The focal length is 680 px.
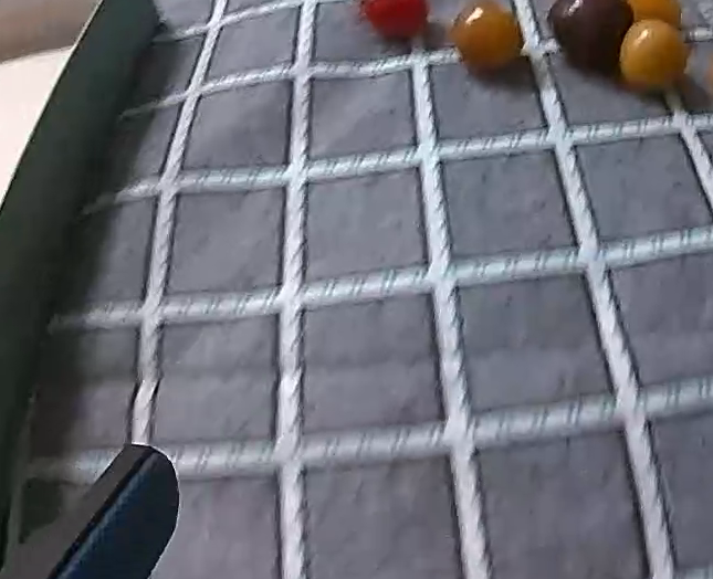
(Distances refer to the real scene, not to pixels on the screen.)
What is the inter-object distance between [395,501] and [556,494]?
3.5 cm

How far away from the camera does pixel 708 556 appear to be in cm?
12.3

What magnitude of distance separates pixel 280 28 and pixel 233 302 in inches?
4.49

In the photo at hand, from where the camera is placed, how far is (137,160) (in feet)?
0.699

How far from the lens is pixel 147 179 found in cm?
20.7

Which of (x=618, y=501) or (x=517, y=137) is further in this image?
(x=517, y=137)

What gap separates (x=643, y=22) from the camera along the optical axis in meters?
0.184

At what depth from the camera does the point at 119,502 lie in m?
0.095

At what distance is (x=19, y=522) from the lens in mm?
156

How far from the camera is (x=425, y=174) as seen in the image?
0.622 ft

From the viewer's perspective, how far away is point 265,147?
205 millimetres

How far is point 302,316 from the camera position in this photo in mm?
172

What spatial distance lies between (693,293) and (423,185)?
0.079m

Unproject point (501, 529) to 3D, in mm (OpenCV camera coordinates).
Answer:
(29, 51, 136)

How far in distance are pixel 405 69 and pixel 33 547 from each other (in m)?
0.181

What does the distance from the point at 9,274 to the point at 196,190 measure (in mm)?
62

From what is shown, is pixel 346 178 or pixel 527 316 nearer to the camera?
pixel 527 316

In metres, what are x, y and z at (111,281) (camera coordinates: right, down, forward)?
(-0.071, -0.002, 0.189)

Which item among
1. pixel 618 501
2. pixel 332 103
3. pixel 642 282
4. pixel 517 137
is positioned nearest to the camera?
pixel 618 501

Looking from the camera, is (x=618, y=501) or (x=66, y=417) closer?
(x=618, y=501)

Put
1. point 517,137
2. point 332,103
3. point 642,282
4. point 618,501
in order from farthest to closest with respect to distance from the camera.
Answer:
point 332,103 > point 517,137 > point 642,282 > point 618,501

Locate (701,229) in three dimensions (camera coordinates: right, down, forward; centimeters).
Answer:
(9.0, -1.5, 16.3)
